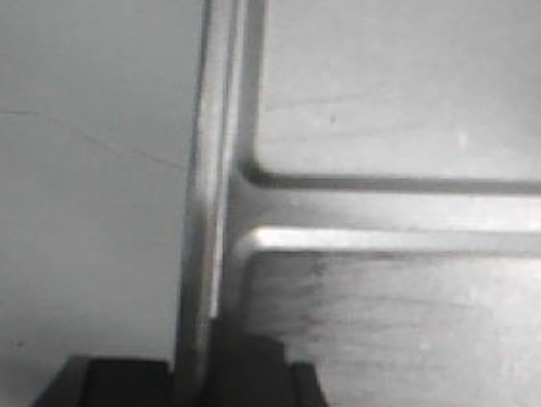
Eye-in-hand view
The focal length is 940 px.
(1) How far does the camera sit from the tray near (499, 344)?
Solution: 16.1cm
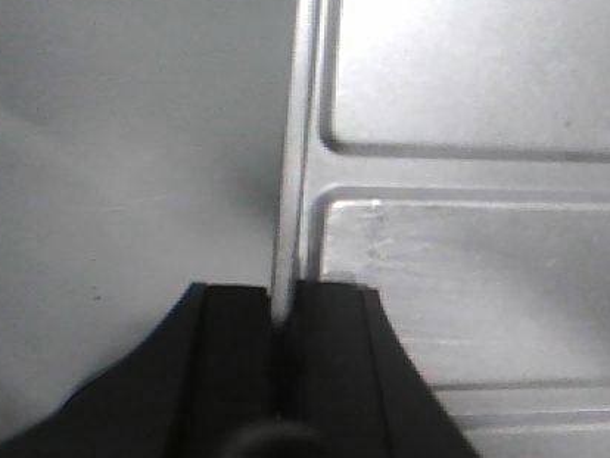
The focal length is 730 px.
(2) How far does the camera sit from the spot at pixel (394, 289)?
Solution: 14.1cm
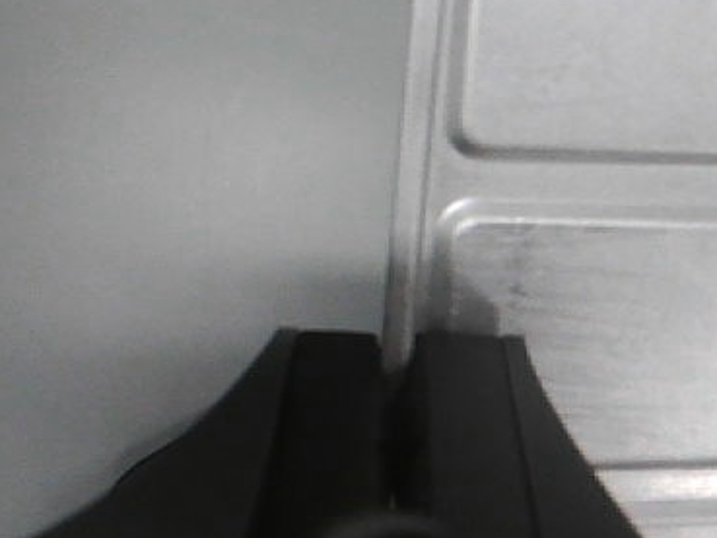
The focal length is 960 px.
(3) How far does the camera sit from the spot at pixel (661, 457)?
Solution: 14.8cm
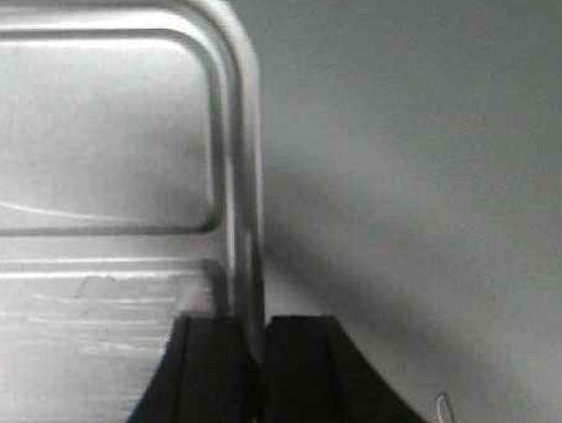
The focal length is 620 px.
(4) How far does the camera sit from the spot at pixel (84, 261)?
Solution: 12.3cm
